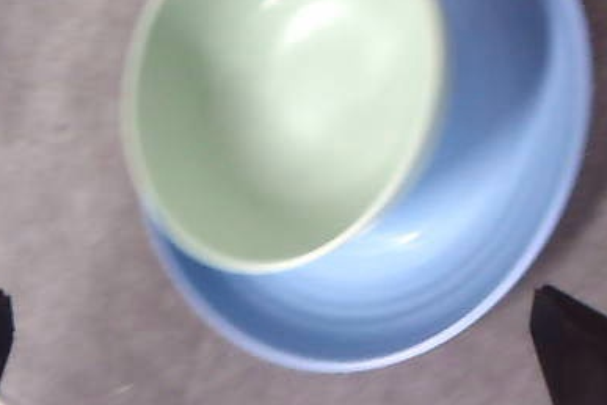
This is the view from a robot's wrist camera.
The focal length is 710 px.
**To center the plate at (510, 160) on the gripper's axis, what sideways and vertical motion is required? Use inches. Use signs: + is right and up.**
[+3.4, -1.1]

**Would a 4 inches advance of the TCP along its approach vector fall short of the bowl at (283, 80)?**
Yes.

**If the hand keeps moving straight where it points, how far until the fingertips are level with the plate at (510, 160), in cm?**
13.4

